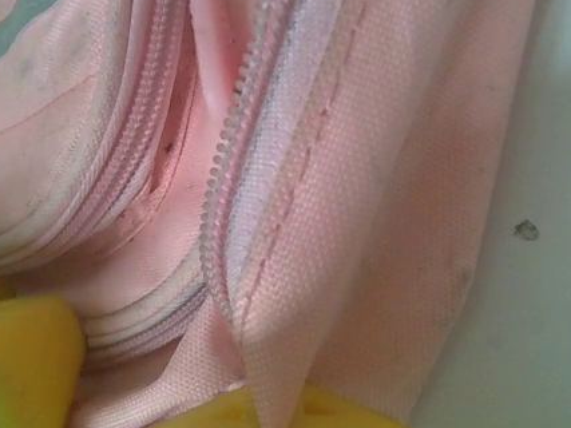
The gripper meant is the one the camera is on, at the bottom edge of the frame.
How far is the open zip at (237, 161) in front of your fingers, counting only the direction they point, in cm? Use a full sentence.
The fingertips would draw even with the open zip at (237, 161) after a forward move of 0.7 centimetres.
